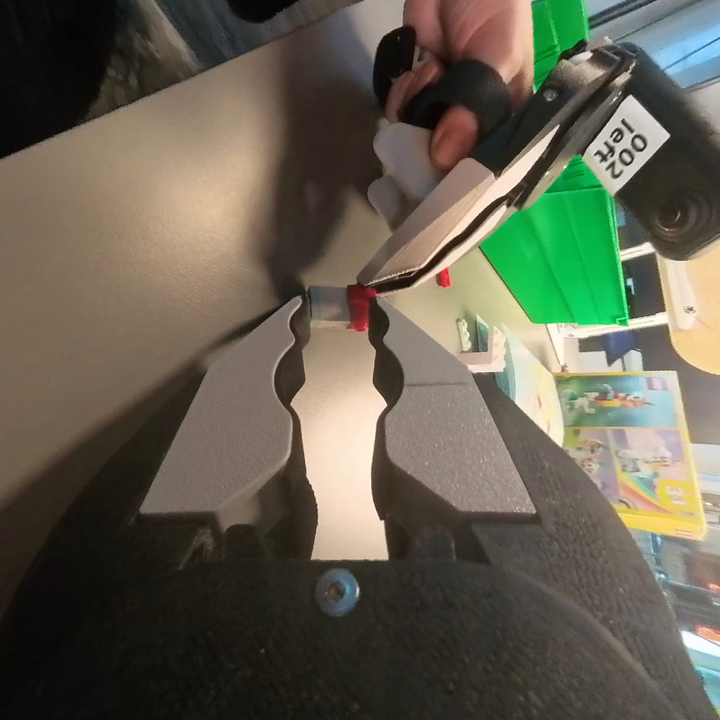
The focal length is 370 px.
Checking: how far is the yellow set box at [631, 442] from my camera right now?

48.0 cm.

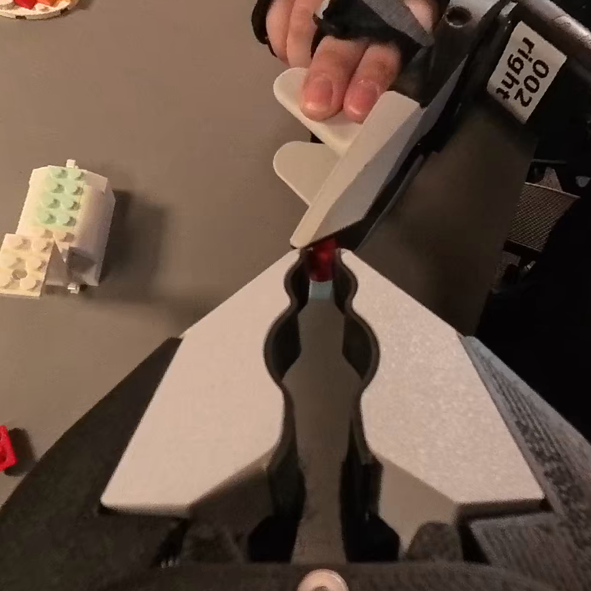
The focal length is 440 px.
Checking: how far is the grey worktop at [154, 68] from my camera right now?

27.2 cm.

